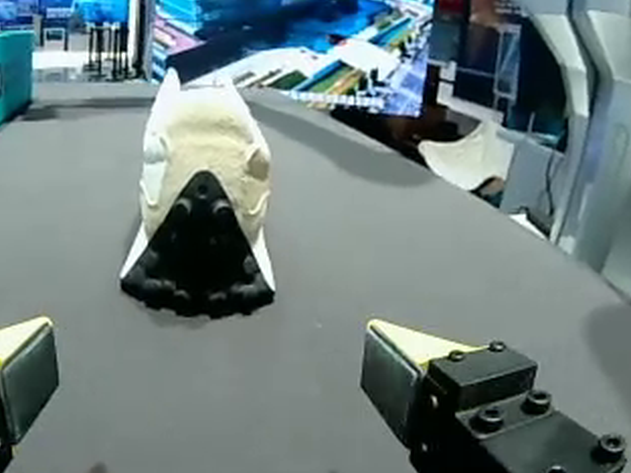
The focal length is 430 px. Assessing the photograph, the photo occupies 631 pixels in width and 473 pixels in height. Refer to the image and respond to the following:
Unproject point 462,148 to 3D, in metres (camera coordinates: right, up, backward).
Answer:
(0.799, 0.441, -2.175)

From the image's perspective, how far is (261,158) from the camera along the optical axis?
9.17 inches

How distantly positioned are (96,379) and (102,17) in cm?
561.0

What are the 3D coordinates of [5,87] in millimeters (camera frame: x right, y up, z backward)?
(-468, 218, -497)

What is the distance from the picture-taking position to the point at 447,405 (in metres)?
0.077

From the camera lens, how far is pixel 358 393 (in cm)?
20.2

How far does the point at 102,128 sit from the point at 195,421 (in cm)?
52.3

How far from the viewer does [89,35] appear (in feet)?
14.393

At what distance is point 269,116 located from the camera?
0.781m

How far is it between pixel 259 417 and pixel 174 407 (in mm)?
37

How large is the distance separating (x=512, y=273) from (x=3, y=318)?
367mm

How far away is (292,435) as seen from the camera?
0.563 ft

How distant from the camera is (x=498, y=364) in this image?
0.081 meters

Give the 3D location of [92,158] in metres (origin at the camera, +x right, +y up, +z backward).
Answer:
(-0.253, 0.085, -0.435)

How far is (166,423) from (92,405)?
34 mm

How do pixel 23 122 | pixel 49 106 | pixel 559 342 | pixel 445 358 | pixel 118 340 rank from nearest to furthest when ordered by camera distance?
1. pixel 445 358
2. pixel 118 340
3. pixel 559 342
4. pixel 23 122
5. pixel 49 106

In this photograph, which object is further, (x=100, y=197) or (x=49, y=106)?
(x=49, y=106)

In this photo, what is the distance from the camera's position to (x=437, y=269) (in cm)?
32.9

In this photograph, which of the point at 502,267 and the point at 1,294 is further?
the point at 502,267

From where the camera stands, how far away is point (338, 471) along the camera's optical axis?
15.7cm

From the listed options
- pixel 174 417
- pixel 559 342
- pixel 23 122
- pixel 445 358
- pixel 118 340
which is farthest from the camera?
pixel 23 122

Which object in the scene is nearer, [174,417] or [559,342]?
[174,417]

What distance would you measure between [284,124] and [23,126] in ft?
1.445
